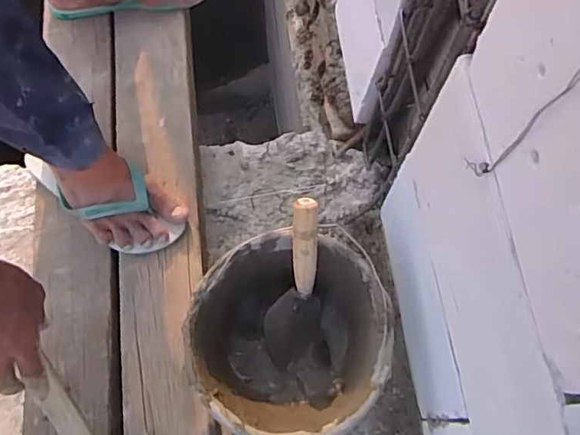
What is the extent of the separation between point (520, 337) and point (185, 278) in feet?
1.53

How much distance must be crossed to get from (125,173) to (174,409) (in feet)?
1.05

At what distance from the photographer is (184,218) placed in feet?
2.53

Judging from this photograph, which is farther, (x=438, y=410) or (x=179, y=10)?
(x=179, y=10)

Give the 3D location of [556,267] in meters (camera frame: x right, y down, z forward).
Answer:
(0.173, 0.032, 0.356)

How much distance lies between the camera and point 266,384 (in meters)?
0.73

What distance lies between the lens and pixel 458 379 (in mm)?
574

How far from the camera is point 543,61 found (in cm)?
34.3

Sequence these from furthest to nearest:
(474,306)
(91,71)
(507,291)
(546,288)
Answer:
1. (91,71)
2. (474,306)
3. (507,291)
4. (546,288)

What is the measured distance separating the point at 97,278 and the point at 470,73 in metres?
0.56

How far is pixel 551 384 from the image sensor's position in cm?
38.2

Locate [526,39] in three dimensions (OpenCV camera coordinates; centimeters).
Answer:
(15.5, -11.7, 36.0)

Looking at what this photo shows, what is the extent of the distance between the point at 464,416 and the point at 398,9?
0.46 metres

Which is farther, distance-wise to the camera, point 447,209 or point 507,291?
point 447,209

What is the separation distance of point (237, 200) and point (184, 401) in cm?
32.6

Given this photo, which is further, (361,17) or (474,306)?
(361,17)

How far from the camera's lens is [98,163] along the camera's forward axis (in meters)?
0.75

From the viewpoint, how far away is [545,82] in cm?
34.5

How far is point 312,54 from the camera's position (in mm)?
1089

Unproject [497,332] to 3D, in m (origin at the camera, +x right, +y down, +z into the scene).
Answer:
(0.176, 0.097, 0.464)

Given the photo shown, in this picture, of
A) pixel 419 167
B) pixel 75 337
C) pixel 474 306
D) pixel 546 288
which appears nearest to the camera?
pixel 546 288

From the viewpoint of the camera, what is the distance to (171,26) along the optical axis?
35.06 inches

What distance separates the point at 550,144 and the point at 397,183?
1.199ft
